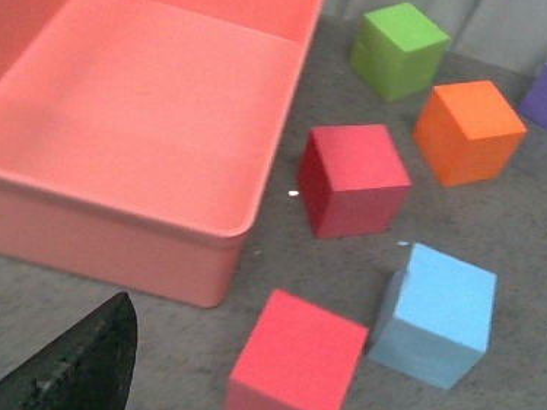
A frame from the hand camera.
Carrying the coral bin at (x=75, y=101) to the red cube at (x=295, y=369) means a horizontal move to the right in the frame.
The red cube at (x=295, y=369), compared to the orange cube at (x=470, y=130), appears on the left side in the image.
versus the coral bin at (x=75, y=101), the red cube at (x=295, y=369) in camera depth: closer
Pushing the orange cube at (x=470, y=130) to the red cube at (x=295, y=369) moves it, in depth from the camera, closer
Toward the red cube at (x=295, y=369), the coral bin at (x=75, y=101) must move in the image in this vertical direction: down.
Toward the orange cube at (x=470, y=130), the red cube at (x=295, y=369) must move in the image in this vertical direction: up.
